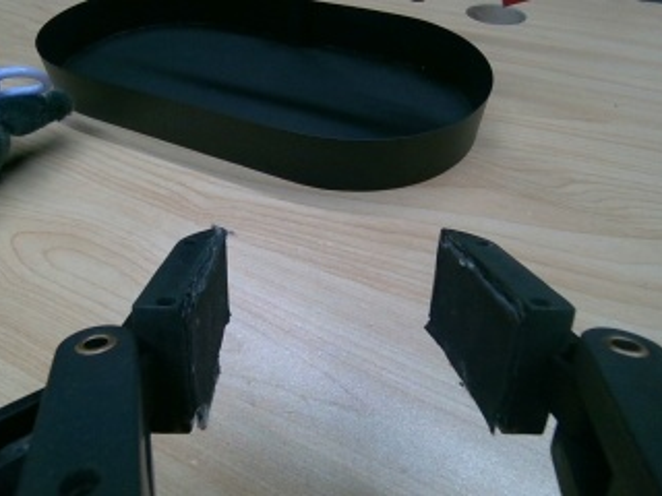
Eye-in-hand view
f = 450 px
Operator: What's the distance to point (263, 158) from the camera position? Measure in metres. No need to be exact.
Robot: 0.22 metres
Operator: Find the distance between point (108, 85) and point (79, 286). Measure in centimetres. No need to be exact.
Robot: 12 centimetres
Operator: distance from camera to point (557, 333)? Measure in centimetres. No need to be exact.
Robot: 8 centimetres
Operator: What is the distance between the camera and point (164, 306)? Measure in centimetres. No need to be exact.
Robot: 7 centimetres
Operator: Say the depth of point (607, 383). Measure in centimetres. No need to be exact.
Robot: 6 centimetres
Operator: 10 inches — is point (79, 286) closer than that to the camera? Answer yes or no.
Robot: yes
